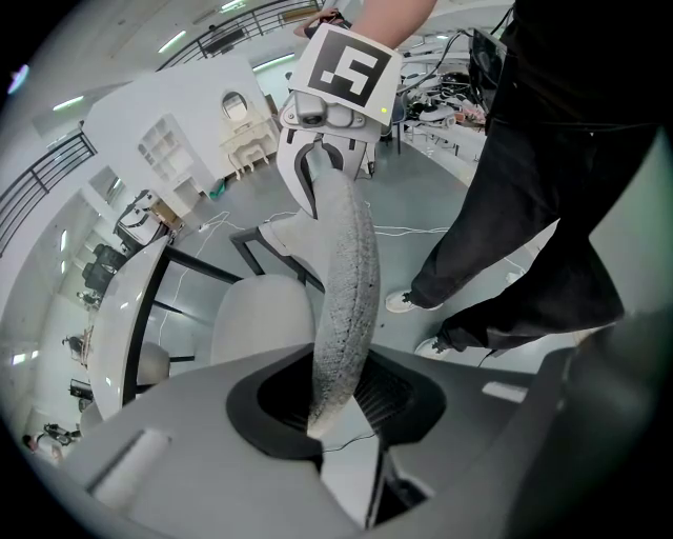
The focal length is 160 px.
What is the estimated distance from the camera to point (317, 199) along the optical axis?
177mm

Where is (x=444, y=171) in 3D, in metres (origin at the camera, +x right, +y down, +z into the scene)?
(1.206, -1.018, 1.333)

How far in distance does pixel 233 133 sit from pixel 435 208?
131.08 inches

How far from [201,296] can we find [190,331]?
0.337m

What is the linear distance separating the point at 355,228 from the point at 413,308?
88.1 centimetres

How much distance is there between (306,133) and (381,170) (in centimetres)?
174.6

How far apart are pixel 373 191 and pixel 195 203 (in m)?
3.644

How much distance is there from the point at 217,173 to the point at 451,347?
421.0 cm

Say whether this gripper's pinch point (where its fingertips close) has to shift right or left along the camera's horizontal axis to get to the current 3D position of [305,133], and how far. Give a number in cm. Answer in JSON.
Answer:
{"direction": "left", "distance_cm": 3.5}

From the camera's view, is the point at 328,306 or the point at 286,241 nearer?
the point at 328,306

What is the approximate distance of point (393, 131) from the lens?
1877 mm

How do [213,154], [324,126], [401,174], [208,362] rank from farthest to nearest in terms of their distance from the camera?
[213,154] > [401,174] > [208,362] > [324,126]

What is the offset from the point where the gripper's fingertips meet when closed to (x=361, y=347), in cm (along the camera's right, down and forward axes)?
(0.9, -0.7, -2.8)

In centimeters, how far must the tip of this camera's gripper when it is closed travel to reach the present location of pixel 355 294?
4.6

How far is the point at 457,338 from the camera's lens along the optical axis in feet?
1.709

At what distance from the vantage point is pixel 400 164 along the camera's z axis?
4.967ft

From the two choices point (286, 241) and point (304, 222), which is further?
point (286, 241)

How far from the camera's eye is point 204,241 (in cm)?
171.5

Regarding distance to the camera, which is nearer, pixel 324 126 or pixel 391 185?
pixel 324 126

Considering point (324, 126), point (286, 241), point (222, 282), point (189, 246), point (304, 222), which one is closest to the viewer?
point (324, 126)

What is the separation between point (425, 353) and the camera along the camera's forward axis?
26.11 inches

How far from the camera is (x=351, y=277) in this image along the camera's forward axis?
3.43 inches

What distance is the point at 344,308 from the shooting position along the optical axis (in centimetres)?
8.3

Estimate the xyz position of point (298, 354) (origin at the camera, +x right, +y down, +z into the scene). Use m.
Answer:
(-0.020, 0.052, 0.085)

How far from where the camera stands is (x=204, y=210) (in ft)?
7.478

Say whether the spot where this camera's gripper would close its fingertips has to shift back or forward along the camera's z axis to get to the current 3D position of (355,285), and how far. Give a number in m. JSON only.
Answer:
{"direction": "back", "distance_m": 0.025}

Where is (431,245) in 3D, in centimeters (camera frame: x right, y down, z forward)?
(66.6, -13.4, 94.7)
